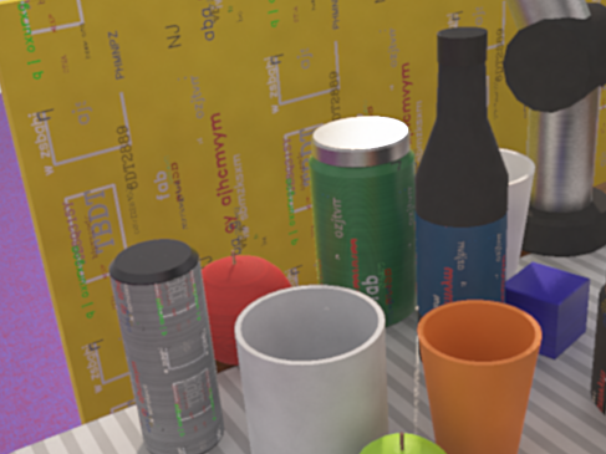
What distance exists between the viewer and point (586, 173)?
2.353 ft

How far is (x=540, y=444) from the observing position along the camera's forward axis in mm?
513

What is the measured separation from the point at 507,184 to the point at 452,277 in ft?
0.227

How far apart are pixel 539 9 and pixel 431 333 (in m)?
0.312

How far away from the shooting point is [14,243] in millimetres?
2795

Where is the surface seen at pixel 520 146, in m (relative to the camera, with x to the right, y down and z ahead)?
(0.300, -0.111, 1.169)

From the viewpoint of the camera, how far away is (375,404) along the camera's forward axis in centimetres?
47.3

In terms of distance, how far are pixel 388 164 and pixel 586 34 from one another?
0.200 metres

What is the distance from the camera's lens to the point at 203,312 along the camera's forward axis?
0.496 metres

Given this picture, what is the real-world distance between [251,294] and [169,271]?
0.382 feet

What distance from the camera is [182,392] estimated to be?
0.498 meters

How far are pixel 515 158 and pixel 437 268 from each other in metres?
0.147

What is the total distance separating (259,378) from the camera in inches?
18.07

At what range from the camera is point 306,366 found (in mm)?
442

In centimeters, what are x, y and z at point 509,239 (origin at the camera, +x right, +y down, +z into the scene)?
(15.2, 0.9, 62.4)

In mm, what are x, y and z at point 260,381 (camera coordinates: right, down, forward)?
(-23, 85, 459)

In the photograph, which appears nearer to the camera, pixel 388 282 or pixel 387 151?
pixel 387 151

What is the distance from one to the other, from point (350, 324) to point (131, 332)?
0.134 m

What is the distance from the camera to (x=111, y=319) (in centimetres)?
89.6
